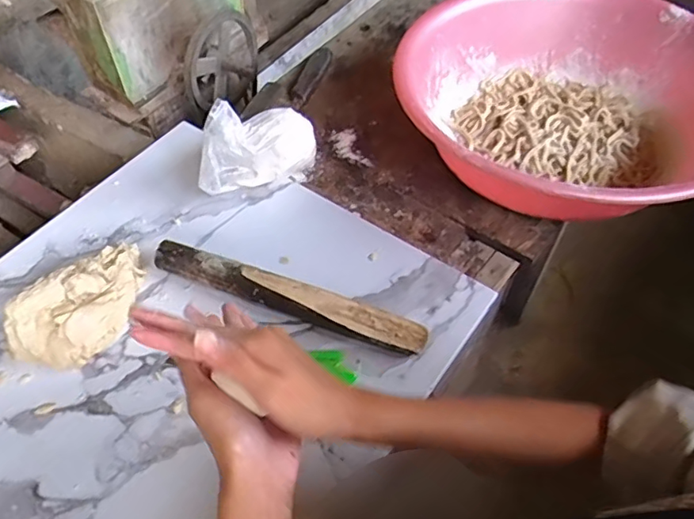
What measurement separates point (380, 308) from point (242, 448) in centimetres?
27.7

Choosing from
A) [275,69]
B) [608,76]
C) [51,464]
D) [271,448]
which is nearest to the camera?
[271,448]

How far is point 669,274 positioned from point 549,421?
1423 mm

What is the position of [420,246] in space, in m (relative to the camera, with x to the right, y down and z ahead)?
(0.087, -0.016, 0.663)

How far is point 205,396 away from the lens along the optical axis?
337mm

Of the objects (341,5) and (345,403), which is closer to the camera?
(345,403)

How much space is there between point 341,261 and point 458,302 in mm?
138

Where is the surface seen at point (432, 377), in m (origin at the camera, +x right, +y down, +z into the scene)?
(0.085, 0.119, 0.558)

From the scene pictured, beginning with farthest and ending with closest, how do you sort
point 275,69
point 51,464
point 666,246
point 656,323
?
1. point 275,69
2. point 656,323
3. point 666,246
4. point 51,464

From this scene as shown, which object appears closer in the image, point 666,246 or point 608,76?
point 608,76

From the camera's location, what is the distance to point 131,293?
57.5 centimetres

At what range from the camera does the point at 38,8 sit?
60.14 inches

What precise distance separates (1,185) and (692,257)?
5.537 ft

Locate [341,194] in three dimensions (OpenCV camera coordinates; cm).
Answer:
(-0.8, -8.4, 71.2)

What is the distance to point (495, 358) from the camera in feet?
5.001

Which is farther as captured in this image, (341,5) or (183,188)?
(341,5)

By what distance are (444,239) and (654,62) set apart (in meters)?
0.391

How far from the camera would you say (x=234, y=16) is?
108.4cm

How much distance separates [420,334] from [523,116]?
0.377 metres

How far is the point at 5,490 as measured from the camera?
490 mm

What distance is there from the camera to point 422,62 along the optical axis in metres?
0.728

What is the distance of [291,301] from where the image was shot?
57.2cm

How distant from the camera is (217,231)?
26.45 inches
